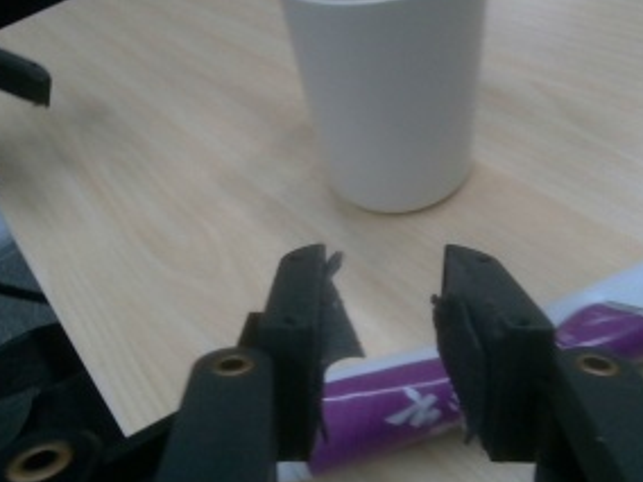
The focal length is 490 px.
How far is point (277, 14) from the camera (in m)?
0.37
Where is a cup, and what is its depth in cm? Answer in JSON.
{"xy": [383, 32], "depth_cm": 15.0}
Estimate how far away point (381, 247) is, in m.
0.21
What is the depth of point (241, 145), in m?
0.27
